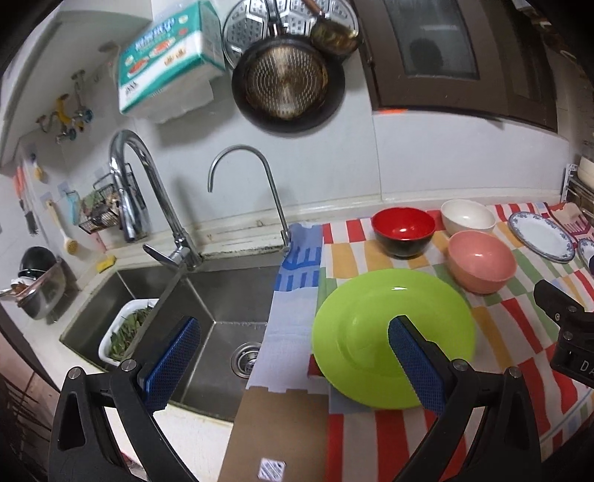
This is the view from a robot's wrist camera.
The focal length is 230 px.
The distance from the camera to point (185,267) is 56 cm.
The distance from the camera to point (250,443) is 19 cm.
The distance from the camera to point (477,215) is 38 cm.
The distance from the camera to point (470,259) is 31 cm.
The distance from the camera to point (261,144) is 46 cm.
